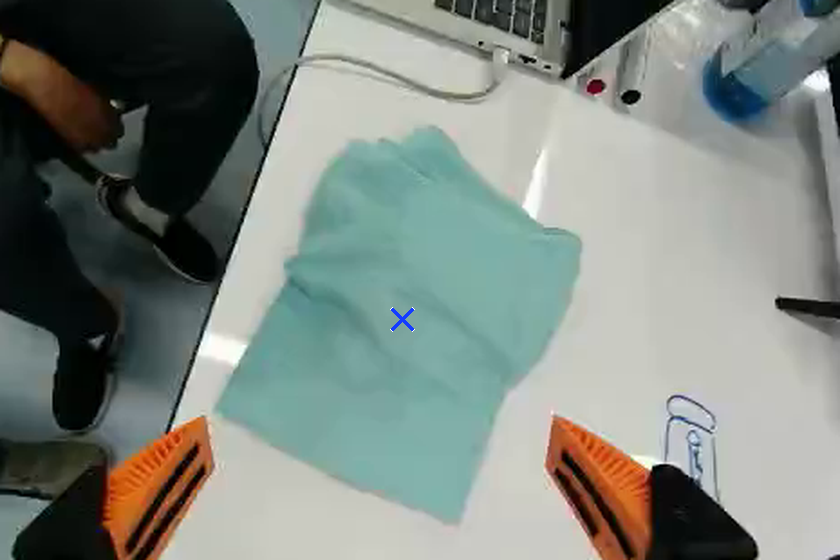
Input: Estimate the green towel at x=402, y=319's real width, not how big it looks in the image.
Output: 0.169 m.
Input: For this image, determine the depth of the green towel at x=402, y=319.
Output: 0.275 m.
